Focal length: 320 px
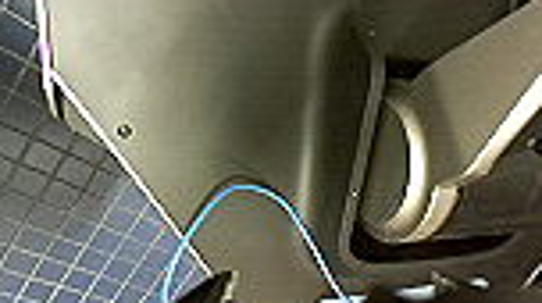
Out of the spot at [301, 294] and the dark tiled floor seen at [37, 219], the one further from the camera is the dark tiled floor seen at [37, 219].
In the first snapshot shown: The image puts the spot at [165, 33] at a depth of 23.0 cm.
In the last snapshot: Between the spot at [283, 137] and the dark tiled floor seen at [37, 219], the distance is 53.5 cm.
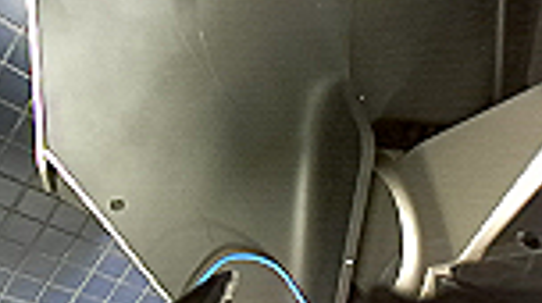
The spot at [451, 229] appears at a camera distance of 19.0 cm.
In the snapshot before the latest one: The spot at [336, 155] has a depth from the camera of 26.0 cm.
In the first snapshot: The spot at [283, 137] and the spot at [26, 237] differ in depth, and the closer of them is the spot at [283, 137].
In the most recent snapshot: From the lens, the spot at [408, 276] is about 20.8 cm away.
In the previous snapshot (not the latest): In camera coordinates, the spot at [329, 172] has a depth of 26.8 cm.
